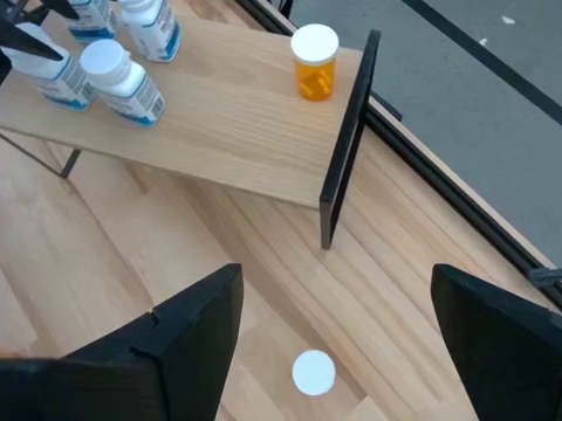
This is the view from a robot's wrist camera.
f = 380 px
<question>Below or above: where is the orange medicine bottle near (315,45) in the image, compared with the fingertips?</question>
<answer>The orange medicine bottle near (315,45) appears above the fingertips in the image.</answer>
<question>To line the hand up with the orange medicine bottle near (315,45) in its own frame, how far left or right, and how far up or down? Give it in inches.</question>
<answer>Move 0.1 inches left and 3.1 inches up.</answer>
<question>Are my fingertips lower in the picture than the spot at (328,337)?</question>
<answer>No.</answer>
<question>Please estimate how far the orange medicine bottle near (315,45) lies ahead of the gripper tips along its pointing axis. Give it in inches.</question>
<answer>11.3 inches ahead.</answer>
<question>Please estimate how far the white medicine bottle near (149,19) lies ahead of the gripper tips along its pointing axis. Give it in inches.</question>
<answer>12.8 inches ahead.</answer>
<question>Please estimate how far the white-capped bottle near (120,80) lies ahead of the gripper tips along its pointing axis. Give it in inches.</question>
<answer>10.5 inches ahead.</answer>
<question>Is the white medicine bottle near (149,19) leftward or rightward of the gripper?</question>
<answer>Pretty sure it's left.</answer>
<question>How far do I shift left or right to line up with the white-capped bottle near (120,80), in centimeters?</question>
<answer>18.0 centimeters left, more or less.</answer>
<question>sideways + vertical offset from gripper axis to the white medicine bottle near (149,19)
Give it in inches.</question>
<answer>Move the gripper 6.6 inches left and 4.1 inches up.</answer>
